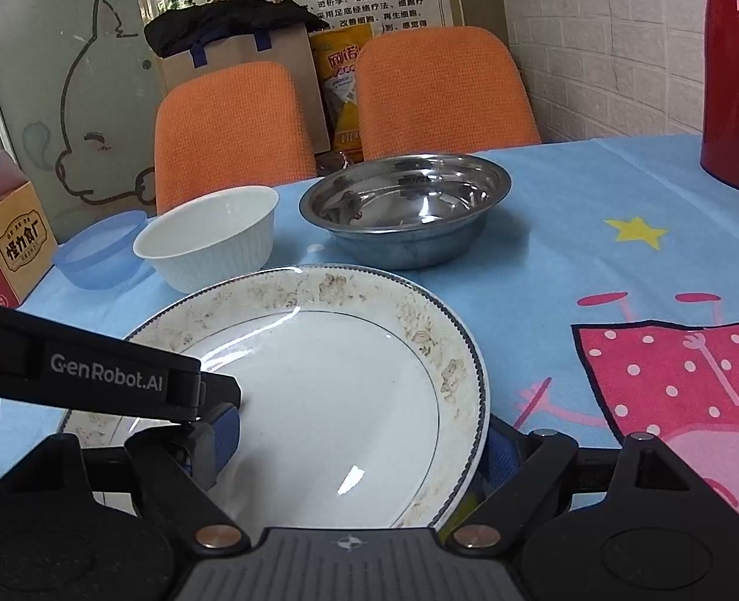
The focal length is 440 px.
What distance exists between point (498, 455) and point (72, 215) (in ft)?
5.975

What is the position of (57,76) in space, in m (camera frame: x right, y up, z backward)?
(-1.099, 0.804, -1.130)

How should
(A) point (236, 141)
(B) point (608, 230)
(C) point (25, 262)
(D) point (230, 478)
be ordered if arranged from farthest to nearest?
(A) point (236, 141), (C) point (25, 262), (B) point (608, 230), (D) point (230, 478)

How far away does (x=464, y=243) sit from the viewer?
273 millimetres

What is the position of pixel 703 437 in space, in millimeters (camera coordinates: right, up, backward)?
(141, -57, -139)

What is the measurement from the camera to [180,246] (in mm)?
335

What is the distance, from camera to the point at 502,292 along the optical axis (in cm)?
24.7

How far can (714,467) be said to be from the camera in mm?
127

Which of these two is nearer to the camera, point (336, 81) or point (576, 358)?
point (576, 358)

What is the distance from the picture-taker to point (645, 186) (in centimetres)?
33.8

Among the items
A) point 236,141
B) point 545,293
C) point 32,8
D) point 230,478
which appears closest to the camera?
point 230,478

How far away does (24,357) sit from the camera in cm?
6.6

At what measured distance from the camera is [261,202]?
33.2 cm

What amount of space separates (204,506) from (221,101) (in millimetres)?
911

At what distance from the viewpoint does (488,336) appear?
0.219 metres

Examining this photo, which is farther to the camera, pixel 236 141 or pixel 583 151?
pixel 236 141

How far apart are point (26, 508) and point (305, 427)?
0.115 m

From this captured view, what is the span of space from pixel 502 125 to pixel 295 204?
60.6 centimetres

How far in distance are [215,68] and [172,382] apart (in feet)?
3.794

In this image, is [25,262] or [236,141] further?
[236,141]

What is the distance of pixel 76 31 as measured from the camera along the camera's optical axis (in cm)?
105.3

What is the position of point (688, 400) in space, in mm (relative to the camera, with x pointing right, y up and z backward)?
(143, -44, -156)

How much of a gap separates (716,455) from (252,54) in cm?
120.5
